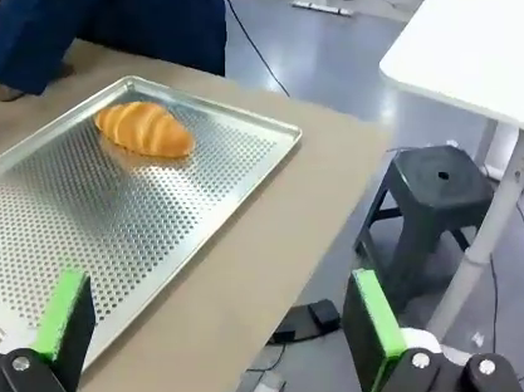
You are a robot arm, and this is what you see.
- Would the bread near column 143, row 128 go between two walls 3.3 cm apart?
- Nope
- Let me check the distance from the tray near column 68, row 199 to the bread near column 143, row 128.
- Approximately 12.1 cm
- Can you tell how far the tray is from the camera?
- Approximately 49.4 cm
